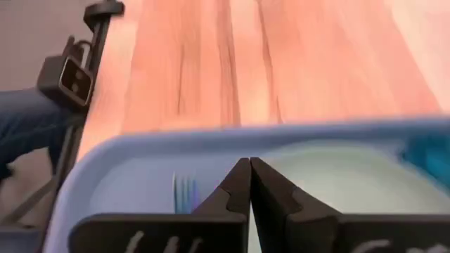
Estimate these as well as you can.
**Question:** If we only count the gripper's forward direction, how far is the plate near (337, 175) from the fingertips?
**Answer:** 9.3 cm

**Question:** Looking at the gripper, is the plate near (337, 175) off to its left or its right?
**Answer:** right

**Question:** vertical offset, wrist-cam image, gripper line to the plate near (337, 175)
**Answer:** 6.5 cm down

